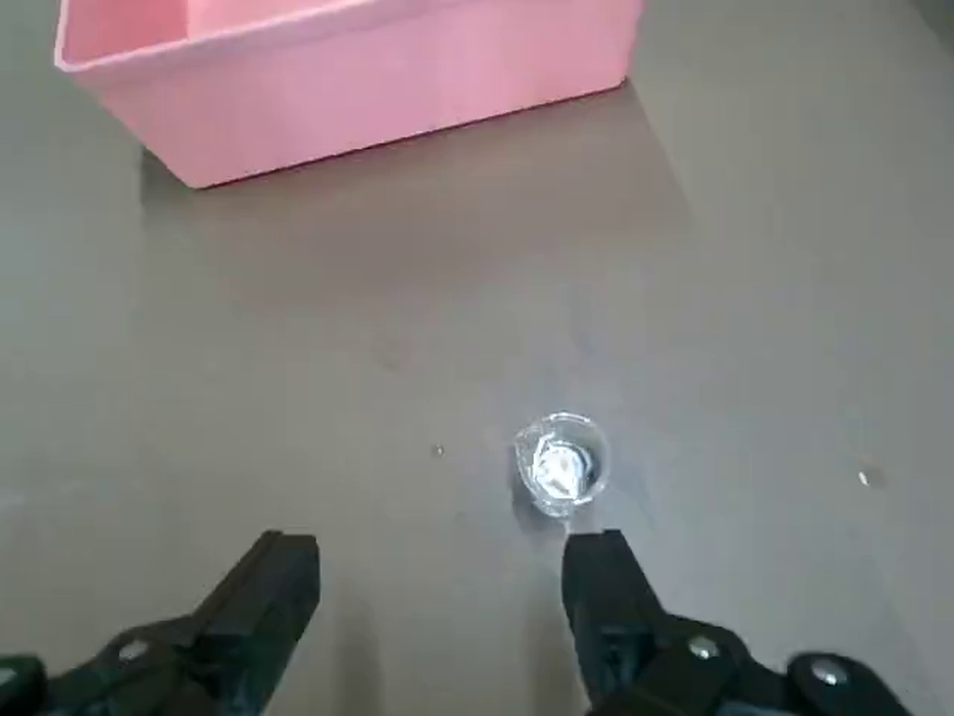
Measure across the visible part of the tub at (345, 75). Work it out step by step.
Real span ≈ 29.1 cm
Edges: (91, 93), (595, 93)
Apparent span = 595 - 91 = 504 px
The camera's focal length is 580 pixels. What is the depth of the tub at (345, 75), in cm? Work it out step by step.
Depth = focal length * real span / apparent span = 580 * 29.1 / 504 = 33.5 cm
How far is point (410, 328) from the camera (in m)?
0.32
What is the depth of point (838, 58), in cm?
37.0
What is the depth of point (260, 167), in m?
0.37
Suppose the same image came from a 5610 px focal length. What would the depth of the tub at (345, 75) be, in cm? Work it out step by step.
Depth = focal length * real span / apparent span = 5610 * 29.1 / 504 = 323.9 cm
